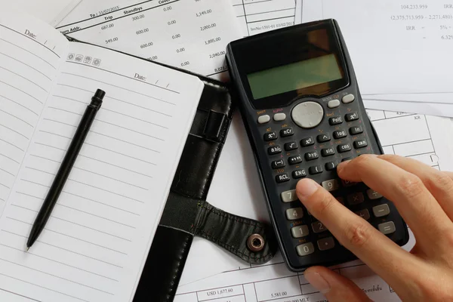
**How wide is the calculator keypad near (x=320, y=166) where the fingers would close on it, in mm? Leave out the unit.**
66

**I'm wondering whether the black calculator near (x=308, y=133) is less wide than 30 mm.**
No

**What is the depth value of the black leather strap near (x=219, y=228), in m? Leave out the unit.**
0.42

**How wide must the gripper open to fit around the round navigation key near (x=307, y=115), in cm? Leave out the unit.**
2

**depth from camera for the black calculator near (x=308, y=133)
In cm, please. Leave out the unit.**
41

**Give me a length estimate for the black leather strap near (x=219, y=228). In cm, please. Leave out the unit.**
8

